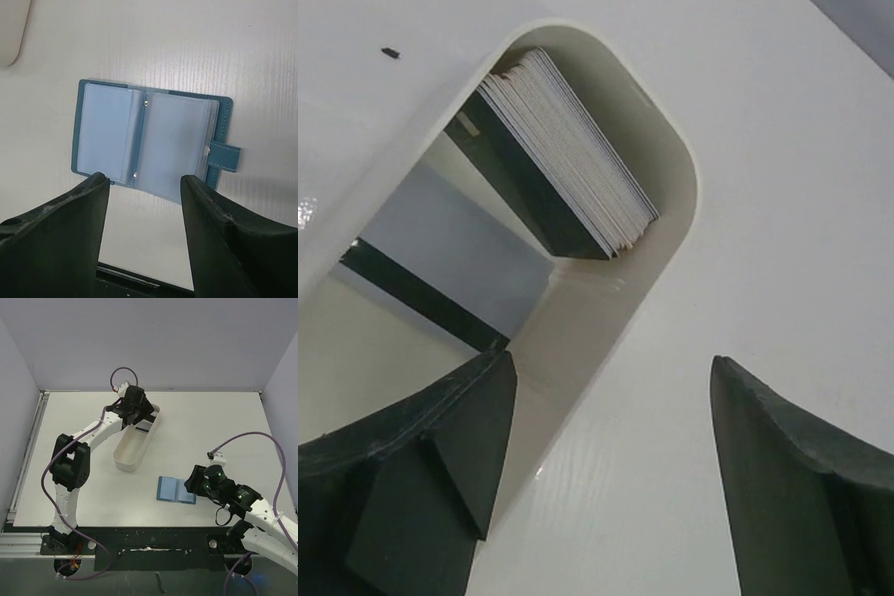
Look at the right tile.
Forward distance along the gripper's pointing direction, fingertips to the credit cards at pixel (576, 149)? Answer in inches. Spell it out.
four inches
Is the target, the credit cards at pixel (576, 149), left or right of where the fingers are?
left
